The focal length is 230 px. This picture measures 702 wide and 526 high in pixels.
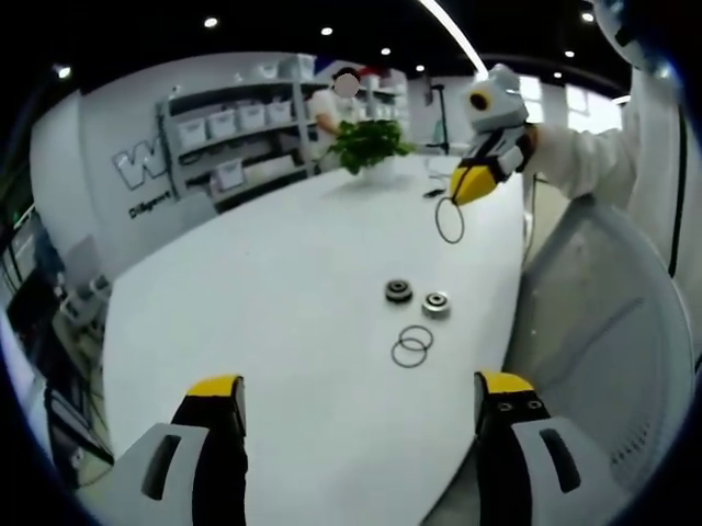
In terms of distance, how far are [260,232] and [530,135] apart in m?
0.700

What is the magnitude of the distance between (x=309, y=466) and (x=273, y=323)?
0.722 ft

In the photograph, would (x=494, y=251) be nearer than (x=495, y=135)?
No

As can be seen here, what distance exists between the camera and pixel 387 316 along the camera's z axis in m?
0.326

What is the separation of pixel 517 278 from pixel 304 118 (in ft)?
8.883

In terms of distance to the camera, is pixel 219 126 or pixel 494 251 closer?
pixel 494 251

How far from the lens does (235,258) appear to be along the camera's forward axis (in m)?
0.549

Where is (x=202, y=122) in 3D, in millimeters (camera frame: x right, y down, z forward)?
(-1359, -1301, 1429)

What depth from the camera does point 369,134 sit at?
81.0 cm

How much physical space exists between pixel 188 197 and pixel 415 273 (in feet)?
3.884

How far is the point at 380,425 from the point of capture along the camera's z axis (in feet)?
0.637

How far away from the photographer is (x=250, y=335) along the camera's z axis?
0.317 metres

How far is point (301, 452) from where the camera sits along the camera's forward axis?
173 mm

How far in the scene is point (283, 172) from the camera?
242.8 cm

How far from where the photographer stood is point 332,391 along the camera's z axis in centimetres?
23.5

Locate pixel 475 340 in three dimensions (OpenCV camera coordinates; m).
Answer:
(0.155, 0.092, 0.264)

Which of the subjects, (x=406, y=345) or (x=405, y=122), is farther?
(x=405, y=122)
